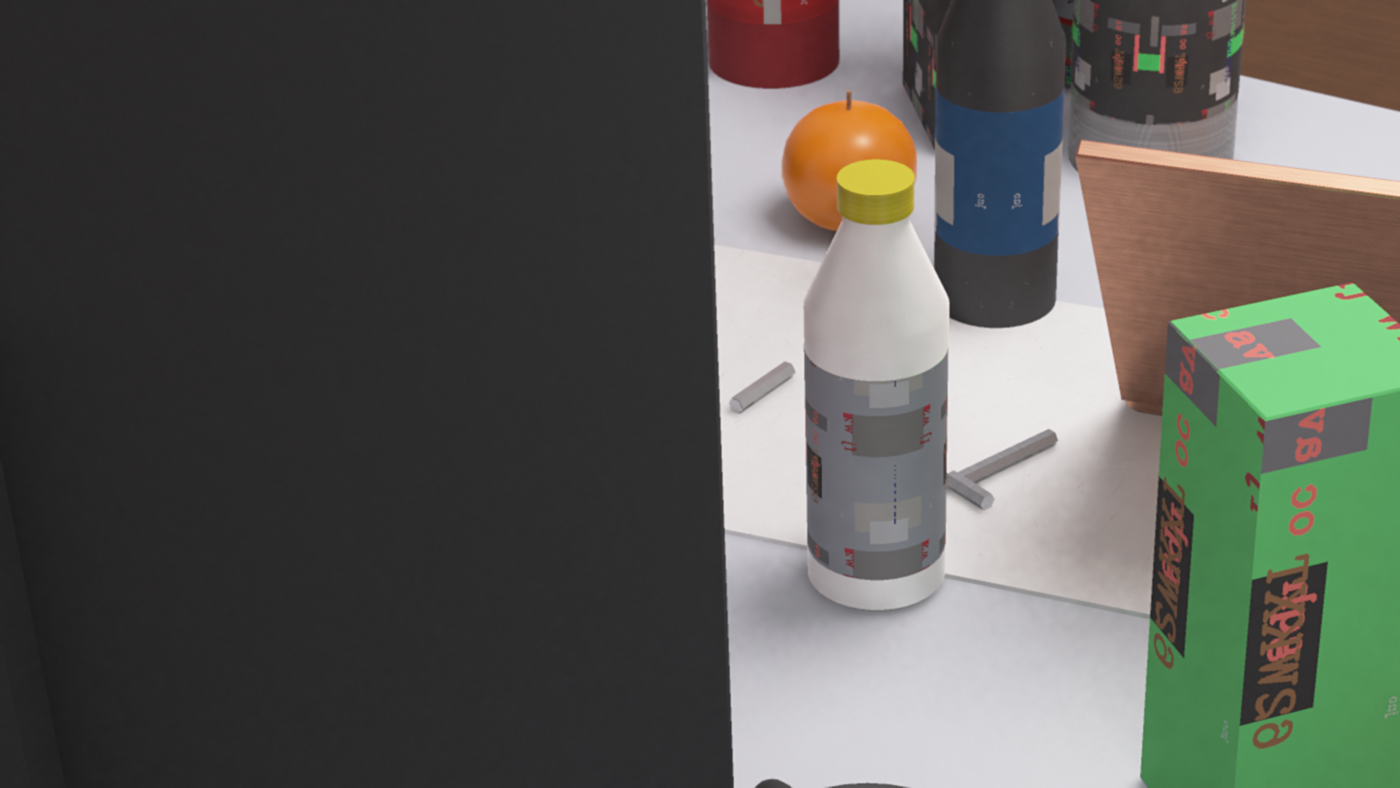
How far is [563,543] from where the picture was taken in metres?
0.853

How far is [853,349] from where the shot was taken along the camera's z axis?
109.1cm

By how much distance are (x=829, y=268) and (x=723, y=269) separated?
313mm

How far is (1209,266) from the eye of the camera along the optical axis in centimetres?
114.0

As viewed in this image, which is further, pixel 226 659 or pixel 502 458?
pixel 226 659

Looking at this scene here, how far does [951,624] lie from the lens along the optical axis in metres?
1.148

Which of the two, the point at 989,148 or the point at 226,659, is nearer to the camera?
the point at 226,659

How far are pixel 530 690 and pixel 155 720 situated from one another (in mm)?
127

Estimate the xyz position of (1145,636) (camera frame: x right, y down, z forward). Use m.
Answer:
(0.181, 0.099, 1.137)

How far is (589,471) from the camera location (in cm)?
83.8

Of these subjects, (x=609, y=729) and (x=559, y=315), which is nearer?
(x=559, y=315)

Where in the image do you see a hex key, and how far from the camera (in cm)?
(996, 465), 123.4 cm

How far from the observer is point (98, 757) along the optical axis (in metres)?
0.923

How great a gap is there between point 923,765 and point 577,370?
12.49 inches

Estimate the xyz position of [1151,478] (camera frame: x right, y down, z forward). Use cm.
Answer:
(19.9, 3.7, 123.0)

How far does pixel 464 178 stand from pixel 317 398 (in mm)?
91

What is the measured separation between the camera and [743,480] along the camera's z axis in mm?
1240

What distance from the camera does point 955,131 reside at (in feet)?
4.269
